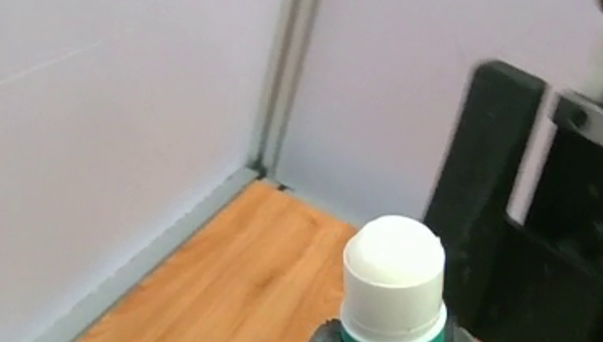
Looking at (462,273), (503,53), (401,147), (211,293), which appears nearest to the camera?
(462,273)

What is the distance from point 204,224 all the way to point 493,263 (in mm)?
574

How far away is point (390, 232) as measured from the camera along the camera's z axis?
12.2cm

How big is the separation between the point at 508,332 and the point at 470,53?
561 millimetres

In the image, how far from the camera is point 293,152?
899 millimetres

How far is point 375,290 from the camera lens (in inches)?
4.64

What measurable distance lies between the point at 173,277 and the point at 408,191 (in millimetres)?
305

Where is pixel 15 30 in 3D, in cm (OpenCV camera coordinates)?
(-16.4, -8.0, 45.5)

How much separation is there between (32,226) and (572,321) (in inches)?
17.16

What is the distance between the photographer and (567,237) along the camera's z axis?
0.215 m

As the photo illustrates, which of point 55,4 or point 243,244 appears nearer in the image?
point 55,4

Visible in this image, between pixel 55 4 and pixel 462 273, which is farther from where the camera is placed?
pixel 55 4

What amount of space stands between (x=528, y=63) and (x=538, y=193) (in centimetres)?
53.8

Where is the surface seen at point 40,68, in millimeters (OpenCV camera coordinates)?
(-162, -63, 487)

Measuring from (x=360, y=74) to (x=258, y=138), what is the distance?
0.509 feet

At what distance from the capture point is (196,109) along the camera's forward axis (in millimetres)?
710

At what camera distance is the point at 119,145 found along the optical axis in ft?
2.008

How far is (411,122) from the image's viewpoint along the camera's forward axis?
0.810 meters

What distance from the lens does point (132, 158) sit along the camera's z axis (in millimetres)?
638

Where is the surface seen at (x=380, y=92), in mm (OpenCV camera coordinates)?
(92, -86, 813)

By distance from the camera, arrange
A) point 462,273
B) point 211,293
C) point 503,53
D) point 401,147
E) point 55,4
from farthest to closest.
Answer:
point 401,147, point 503,53, point 211,293, point 55,4, point 462,273

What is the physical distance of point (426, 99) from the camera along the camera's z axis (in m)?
0.790

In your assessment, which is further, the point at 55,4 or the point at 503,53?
the point at 503,53
